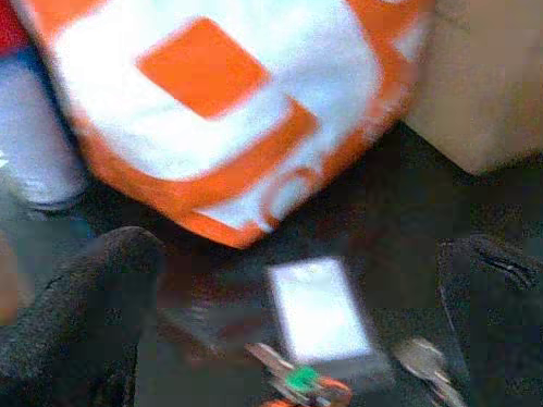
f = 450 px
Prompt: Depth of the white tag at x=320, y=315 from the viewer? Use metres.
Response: 0.311 metres

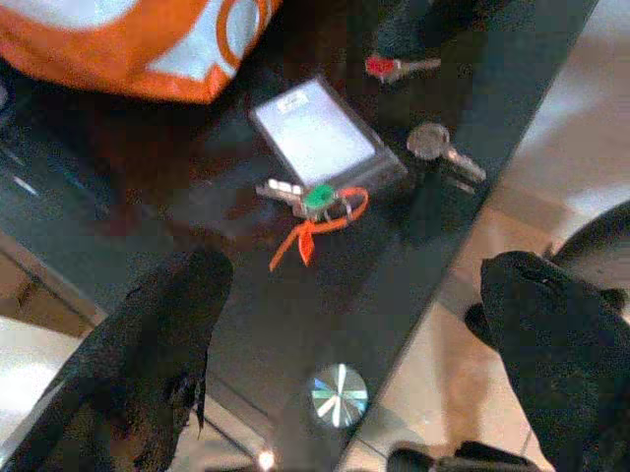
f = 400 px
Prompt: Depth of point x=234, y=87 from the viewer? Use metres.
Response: 0.286 metres

